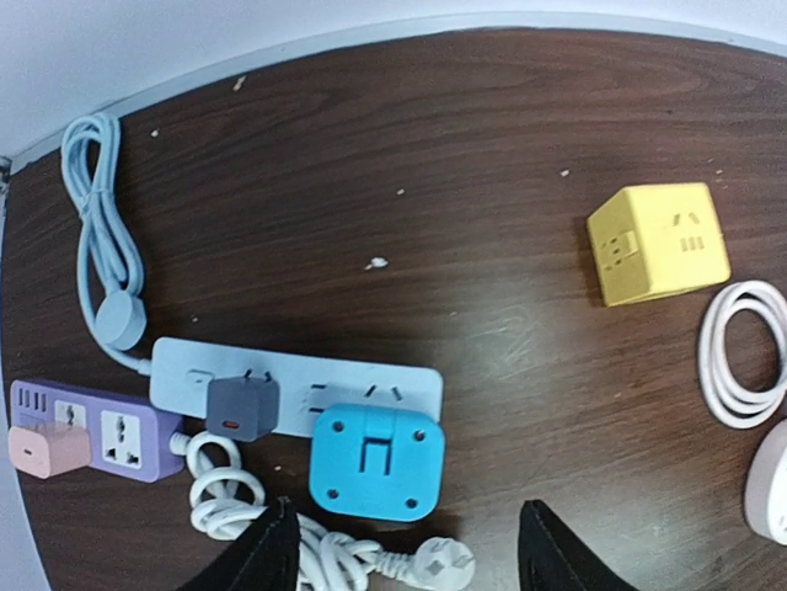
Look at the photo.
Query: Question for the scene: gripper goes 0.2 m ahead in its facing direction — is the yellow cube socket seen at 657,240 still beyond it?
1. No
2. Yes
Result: 1. No
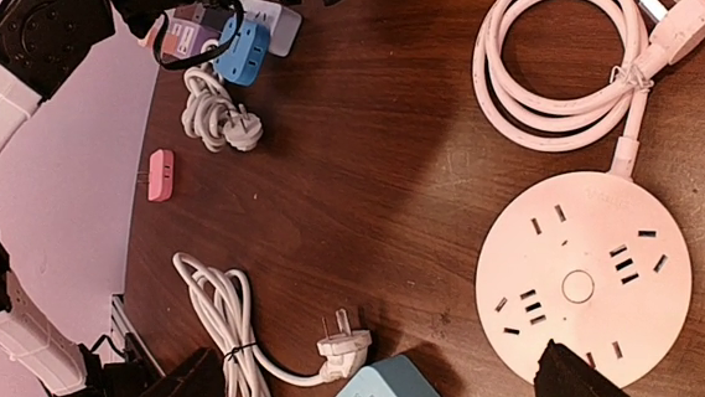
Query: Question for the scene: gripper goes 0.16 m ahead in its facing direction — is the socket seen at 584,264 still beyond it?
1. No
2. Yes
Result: 1. No
